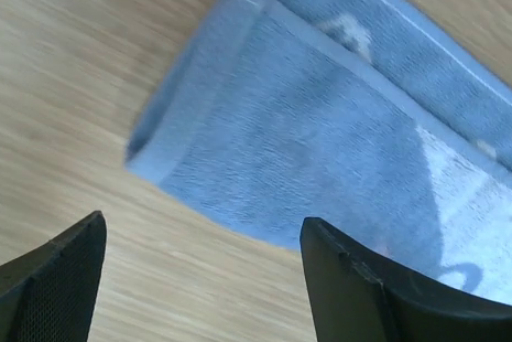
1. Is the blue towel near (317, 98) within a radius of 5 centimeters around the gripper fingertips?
No
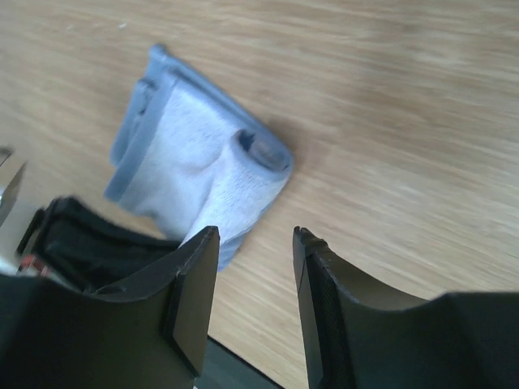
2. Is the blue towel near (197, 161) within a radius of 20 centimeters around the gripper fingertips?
Yes
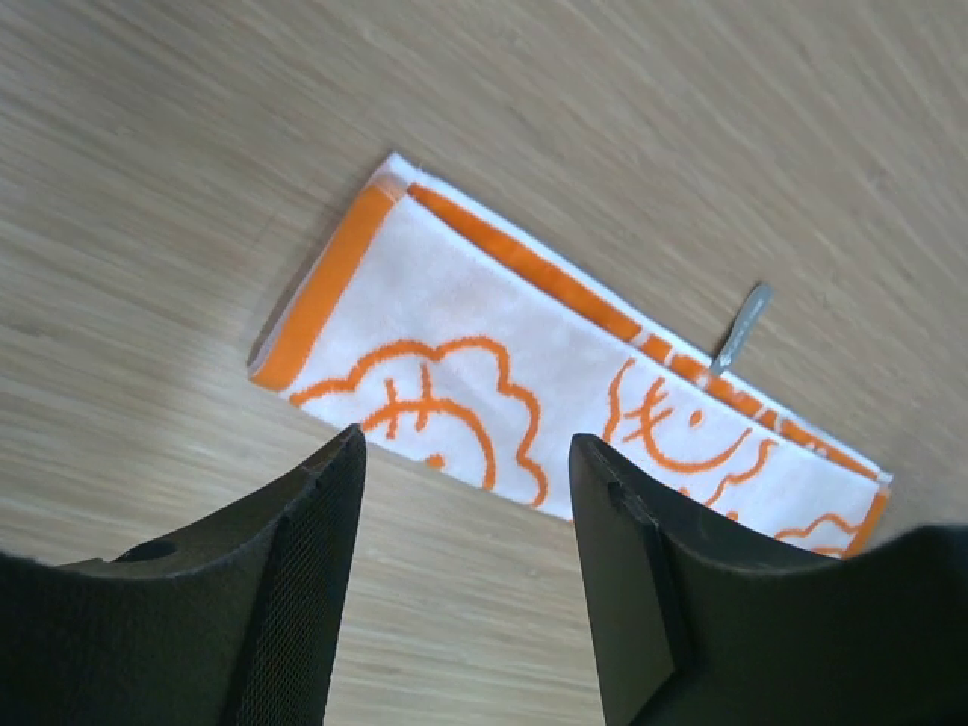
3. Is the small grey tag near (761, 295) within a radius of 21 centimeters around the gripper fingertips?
No
